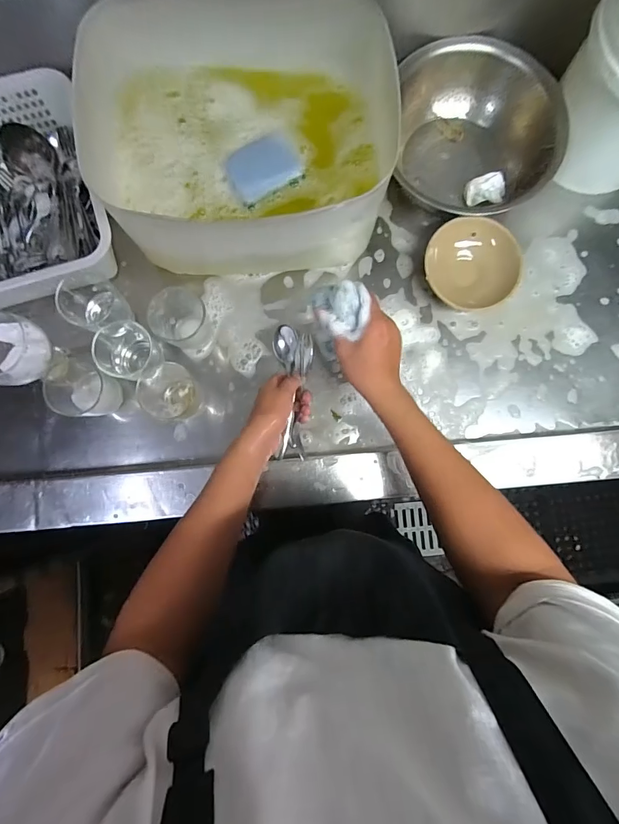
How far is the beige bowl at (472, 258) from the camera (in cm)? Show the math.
Edges: (424, 262), (522, 262)
Actual size ≈ 14.9 cm
Size in pixels = 522 − 424 = 98 px
Focal length ≈ 390 px
Distance = focal length × actual size / size in pixels = 390 × 14.9 / 98 = 59.3 cm
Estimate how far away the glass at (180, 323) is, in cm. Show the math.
Edges: (190, 287), (190, 358)
Actual size ≈ 10.5 cm
Size in pixels = 358 − 287 = 71 px
Distance = focal length × actual size / size in pixels = 390 × 10.5 / 71 = 57.7 cm
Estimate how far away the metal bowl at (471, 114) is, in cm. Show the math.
Edges: (480, 35), (480, 215)
Actual size ≈ 27.3 cm
Size in pixels = 215 − 35 = 180 px
Distance = focal length × actual size / size in pixels = 390 × 27.3 / 180 = 59.1 cm
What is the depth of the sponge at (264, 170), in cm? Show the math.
Edges: (229, 186), (297, 148)
Actual size ≈ 10.6 cm
Size in pixels = √((297 − 229)² + (186 − 148)²) = 78 px
Distance = focal length × actual size / size in pixels = 390 × 10.6 / 78 = 53.0 cm
